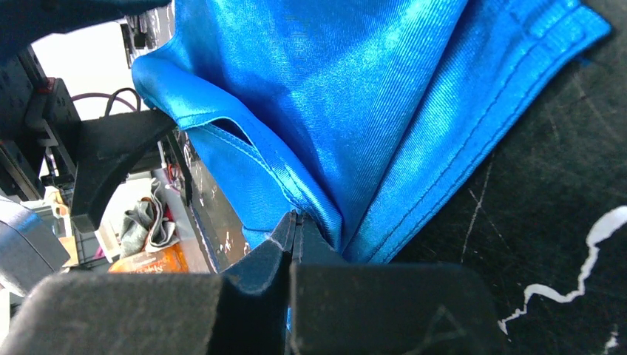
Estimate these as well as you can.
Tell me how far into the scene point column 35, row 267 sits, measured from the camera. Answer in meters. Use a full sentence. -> The range from the camera to point column 35, row 267 is 0.140 meters.
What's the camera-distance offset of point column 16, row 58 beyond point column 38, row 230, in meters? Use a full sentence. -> How much farther point column 16, row 58 is than point column 38, row 230 from the camera: 0.050 meters.
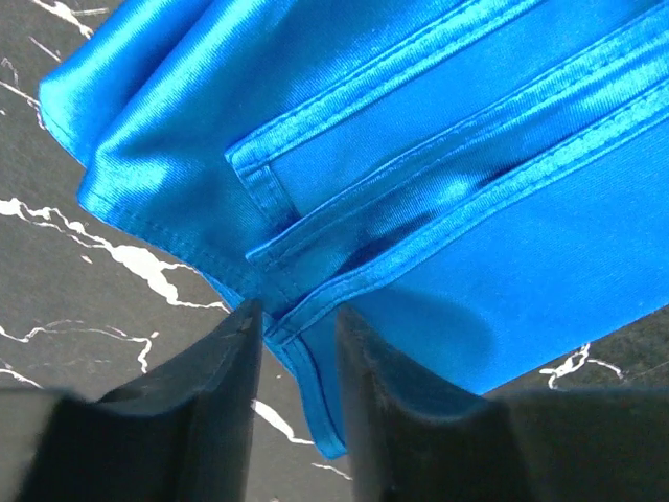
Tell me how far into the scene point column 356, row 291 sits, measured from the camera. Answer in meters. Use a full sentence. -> The range from the camera to point column 356, row 291 is 0.136 meters.
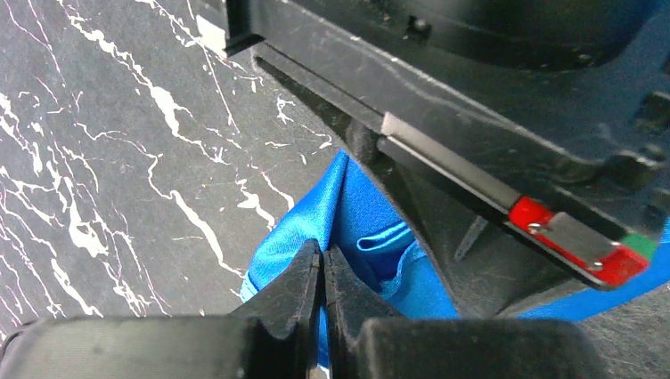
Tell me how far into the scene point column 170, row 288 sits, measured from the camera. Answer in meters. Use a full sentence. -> The range from the camera to point column 170, row 288 is 0.231 meters.
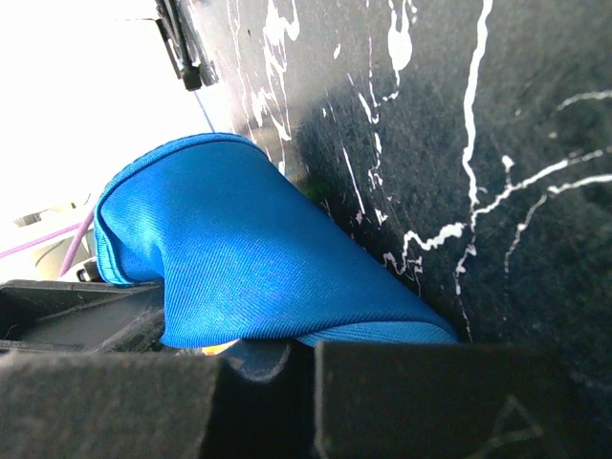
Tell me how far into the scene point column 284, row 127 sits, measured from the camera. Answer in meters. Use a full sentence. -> The range from the camera to point column 284, row 127 is 0.148 meters.
